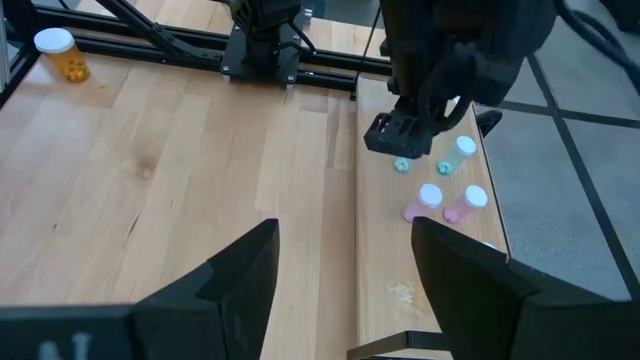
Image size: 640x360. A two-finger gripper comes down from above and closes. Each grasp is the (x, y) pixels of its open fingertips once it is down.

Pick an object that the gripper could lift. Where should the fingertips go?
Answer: [[440, 146], [469, 169]]

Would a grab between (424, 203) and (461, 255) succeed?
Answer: No

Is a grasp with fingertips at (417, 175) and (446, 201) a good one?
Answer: No

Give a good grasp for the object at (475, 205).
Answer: [[449, 192], [477, 222]]

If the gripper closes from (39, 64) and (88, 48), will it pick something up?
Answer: Yes

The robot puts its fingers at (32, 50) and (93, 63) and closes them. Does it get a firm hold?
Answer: Yes

